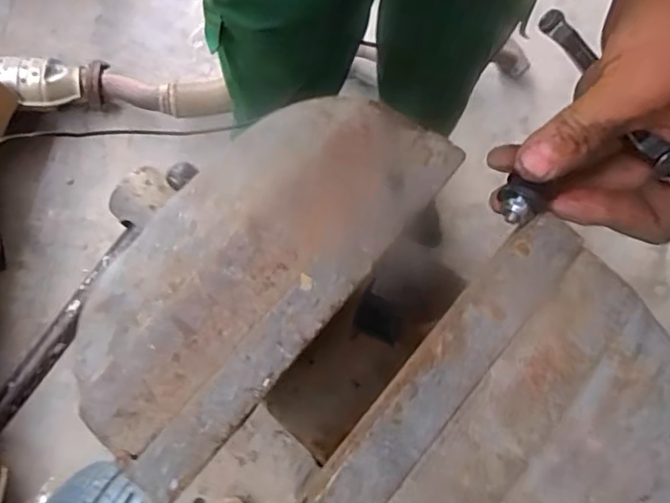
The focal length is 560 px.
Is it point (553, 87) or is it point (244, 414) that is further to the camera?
point (553, 87)

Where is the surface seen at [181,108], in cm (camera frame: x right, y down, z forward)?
(-33.2, -31.0, 116.7)

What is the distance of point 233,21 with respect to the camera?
0.59 m

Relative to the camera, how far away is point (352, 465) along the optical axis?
22.7cm

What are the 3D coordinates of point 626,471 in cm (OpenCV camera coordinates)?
(12.1, 9.2, 25.9)

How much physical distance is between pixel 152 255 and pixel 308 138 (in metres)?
0.10

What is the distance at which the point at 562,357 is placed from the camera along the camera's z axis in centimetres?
25.2

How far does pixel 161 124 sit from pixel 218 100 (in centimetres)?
13.9

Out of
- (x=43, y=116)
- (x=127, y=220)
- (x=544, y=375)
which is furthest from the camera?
(x=43, y=116)

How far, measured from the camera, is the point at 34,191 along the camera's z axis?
3.832ft

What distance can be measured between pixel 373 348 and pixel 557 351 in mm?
132

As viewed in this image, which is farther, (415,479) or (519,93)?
(519,93)

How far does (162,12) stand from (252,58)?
32.19 inches

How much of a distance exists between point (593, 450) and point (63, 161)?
1.23 meters

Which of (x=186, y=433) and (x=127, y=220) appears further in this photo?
(x=127, y=220)

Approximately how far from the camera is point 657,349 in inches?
10.46

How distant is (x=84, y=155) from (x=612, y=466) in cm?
122.0

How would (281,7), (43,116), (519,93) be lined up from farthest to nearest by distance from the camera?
(519,93), (43,116), (281,7)

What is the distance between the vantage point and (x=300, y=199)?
10.03 inches

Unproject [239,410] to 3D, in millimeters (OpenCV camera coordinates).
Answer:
(-40, 64, 228)

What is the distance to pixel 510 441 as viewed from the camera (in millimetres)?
241

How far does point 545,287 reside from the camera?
25.6cm

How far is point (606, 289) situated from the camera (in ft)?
0.85
